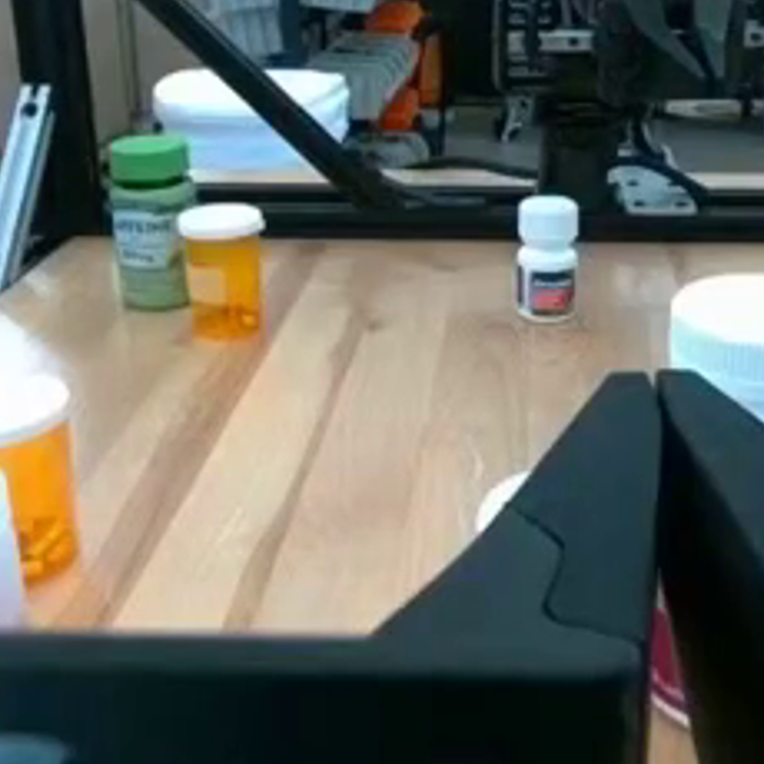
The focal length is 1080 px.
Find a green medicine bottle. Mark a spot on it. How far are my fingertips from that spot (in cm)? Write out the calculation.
Where the fingertips would meet: at (648, 409), depth ≈ 10.9 cm
Green medicine bottle: at (151, 157), depth ≈ 60.6 cm
Ahead = object depth - fingertip depth = 60.6 - 10.9 = 49.7 cm
Right of the fingertips ≈ -23.3 cm
Down from the fingertips ≈ -5.8 cm
Straight-line distance = √(ahead² + right² + down²) = √(49.7² + (-23.3)² + (-5.8)²) = 55.2 cm
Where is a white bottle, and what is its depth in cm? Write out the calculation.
Position in the image: (549, 217)
Edge pixels: (546, 197), (546, 320)
Span in pixels = 320 - 197 = 123 px
Real span ≈ 7.1 cm
Depth = focal length · real span / span in pixels = 1080 · 7.1 / 123 = 62.3 cm
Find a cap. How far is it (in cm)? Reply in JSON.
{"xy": [762, 333], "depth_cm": 28.5}
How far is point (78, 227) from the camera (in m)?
0.748
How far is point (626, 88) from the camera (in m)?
0.566
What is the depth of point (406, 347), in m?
0.584
